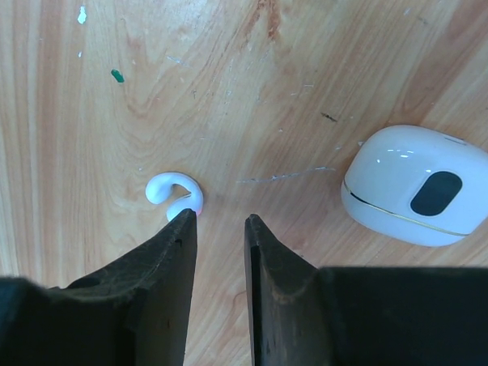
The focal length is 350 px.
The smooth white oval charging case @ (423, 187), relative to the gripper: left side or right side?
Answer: right
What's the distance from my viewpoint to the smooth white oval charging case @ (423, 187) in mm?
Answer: 122 millimetres
